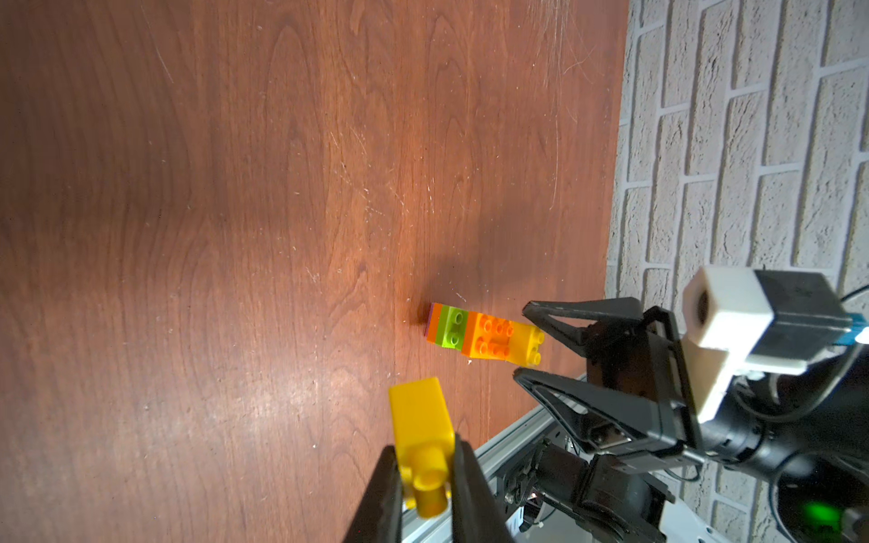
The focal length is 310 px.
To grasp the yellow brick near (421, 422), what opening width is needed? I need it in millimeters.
15mm
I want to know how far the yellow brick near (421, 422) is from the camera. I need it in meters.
0.078m
